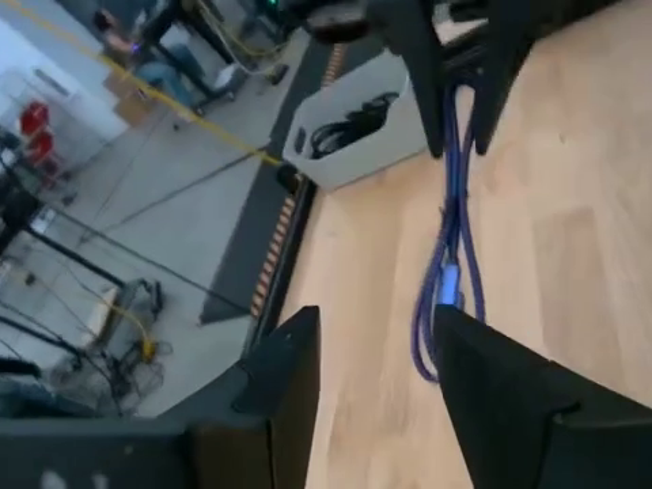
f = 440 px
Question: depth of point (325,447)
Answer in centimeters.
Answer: 38.3 centimeters

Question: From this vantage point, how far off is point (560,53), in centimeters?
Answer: 49.0 centimeters

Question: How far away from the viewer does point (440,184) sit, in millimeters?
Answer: 491 millimeters

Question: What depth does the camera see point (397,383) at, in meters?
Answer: 0.377 meters

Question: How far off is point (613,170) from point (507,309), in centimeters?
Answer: 15.1 centimeters

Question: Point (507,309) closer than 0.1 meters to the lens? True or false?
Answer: False

